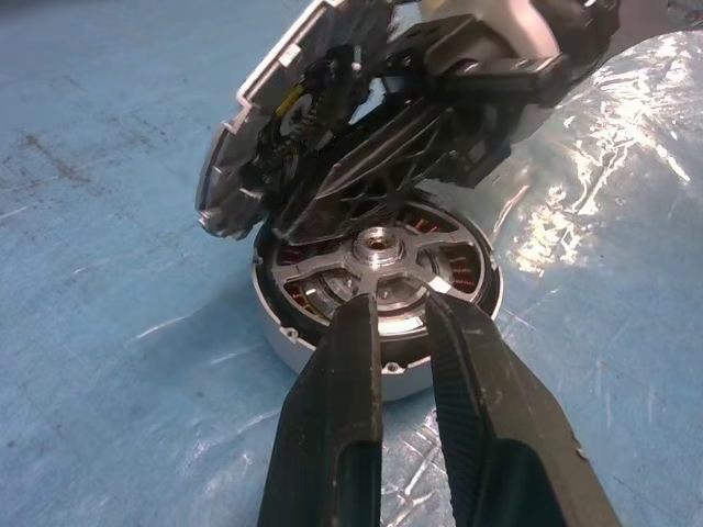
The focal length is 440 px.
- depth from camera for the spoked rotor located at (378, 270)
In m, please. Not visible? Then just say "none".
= 0.141
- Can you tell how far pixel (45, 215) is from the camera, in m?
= 0.201
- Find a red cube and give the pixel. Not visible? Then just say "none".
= none
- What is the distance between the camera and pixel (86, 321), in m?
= 0.167
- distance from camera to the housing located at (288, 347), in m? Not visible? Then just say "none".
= 0.138
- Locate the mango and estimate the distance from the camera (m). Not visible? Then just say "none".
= none
